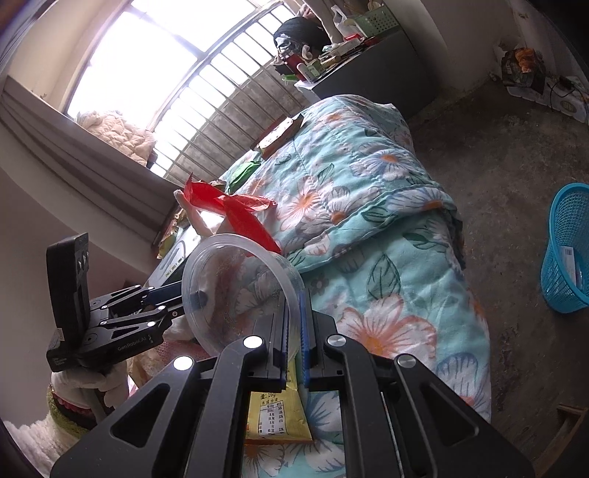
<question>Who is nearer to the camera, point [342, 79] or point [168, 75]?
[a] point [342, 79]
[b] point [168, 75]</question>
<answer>a</answer>
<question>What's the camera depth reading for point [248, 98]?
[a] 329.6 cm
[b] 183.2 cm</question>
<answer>b</answer>
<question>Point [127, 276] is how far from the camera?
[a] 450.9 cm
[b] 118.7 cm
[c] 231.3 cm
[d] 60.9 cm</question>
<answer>b</answer>
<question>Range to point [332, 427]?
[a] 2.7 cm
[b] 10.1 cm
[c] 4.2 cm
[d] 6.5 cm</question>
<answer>b</answer>
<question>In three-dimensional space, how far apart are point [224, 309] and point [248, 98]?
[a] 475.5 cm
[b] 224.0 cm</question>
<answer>b</answer>
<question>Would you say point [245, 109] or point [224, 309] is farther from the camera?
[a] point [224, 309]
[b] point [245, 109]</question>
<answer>b</answer>
